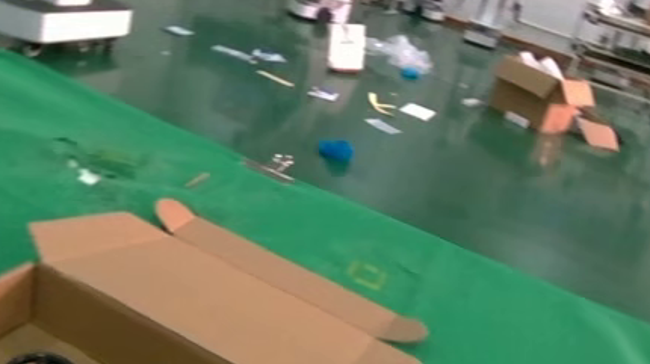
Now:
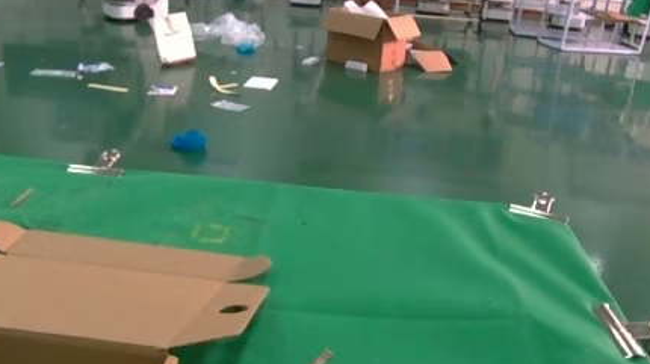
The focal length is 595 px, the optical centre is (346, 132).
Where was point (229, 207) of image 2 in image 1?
[388, 251]
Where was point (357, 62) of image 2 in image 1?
[518, 116]
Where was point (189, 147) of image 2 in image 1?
[336, 156]
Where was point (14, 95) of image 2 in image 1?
[191, 63]
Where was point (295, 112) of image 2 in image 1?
[438, 147]
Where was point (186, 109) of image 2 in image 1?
[339, 117]
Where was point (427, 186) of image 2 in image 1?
[562, 266]
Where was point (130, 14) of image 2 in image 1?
[312, 14]
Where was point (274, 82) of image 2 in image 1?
[430, 114]
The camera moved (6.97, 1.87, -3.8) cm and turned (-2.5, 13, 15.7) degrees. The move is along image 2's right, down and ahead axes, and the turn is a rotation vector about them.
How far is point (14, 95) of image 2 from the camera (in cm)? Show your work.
Match in image 1: (191, 63)
Lens distortion: small
Corrected for the turn = (191, 63) rotated by (2.5, -13, -15.7) degrees = (17, 98)
Disparity in x = 17 - 14 = 3 px, too small to triangulate
Depth ≈ 326.2 cm
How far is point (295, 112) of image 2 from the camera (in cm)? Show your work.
Match in image 1: (438, 147)
Lens distortion: small
Corrected for the turn = (438, 147) rotated by (2.5, -13, -15.7) degrees = (301, 114)
Disparity in x = 301 - 295 = 6 px, too small to triangulate
Depth ≈ 343.6 cm
